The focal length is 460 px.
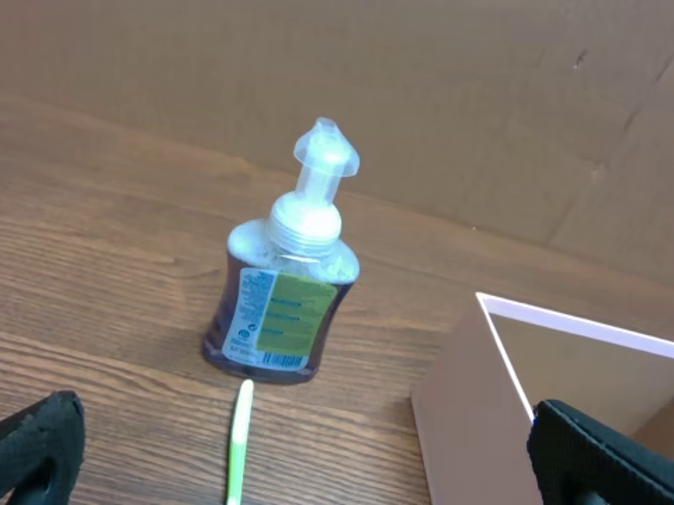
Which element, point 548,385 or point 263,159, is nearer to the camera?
point 548,385

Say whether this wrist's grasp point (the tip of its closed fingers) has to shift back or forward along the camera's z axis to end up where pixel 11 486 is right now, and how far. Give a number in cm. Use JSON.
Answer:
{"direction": "back", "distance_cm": 2.5}

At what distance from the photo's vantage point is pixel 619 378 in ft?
1.083

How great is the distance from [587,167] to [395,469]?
496 mm

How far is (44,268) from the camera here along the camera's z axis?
12.83 inches

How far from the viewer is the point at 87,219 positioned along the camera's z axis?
1.278ft

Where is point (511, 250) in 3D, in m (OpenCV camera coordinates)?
(0.234, -0.003, 0.627)

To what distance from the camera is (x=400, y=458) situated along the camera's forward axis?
11.58 inches

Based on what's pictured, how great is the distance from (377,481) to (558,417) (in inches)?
8.48

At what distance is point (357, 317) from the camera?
40.0cm

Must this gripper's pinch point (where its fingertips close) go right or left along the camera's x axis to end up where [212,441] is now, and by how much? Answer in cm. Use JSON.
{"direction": "left", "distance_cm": 6.6}

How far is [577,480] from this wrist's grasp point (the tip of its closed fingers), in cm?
5.1

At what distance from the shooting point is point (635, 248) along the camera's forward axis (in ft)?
2.209

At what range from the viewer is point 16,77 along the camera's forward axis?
53.8cm

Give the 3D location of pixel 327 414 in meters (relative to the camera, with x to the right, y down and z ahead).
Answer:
(-0.006, 0.108, 0.303)

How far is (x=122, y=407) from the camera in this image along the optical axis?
10.13 inches

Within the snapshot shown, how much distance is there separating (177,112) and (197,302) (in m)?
0.315

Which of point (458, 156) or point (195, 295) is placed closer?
point (195, 295)

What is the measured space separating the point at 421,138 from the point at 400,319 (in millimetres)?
267

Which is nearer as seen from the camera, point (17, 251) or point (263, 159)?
point (17, 251)

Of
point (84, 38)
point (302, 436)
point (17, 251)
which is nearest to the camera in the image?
point (302, 436)

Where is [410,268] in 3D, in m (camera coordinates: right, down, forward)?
(0.079, 0.018, 0.501)

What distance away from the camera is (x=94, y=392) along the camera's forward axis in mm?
259

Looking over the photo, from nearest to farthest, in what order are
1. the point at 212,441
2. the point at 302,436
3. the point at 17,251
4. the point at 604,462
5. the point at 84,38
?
the point at 604,462
the point at 212,441
the point at 302,436
the point at 17,251
the point at 84,38

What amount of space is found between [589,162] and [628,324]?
20.9 centimetres

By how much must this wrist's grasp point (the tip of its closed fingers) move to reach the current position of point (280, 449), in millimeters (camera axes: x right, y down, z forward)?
(-28, 84, 175)

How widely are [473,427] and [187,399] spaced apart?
0.551ft
